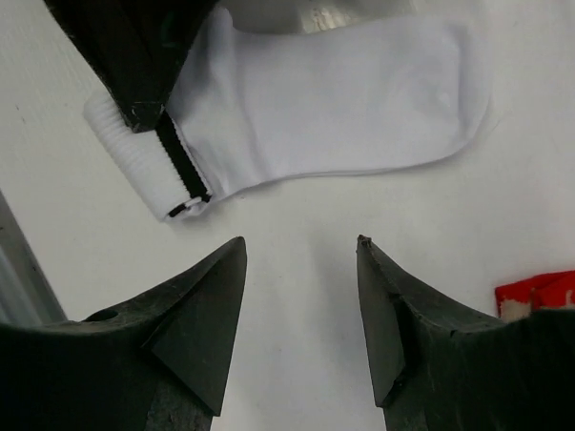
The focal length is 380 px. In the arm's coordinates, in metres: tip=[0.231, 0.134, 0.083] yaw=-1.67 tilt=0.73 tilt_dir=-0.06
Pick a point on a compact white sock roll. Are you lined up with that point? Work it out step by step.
Compact white sock roll: at (384, 94)
Where the gripper would land if lowered vertically: (309, 212)
Error right in the image ~ 0.044 m
Error up in the image ~ 0.068 m
Image right, in the arm's axes = (cos(yaw), sin(yaw)) = (cos(-1.67), sin(-1.67)) = (-0.099, -0.995)
Image up, in the arm's axes = (-sin(yaw), cos(yaw)) = (0.995, -0.099)
Move = error right * image right + error up * image up = 0.044 * (-0.099, -0.995) + 0.068 * (0.995, -0.099) = (0.063, -0.051) m
Goal = tip + move = (0.231, 0.134) + (0.063, -0.051) = (0.294, 0.083) m
Length of the move = sqrt(0.063**2 + (-0.051)**2) = 0.081 m
Lined up (within 0.02 m)? 0.081 >= 0.02, so no
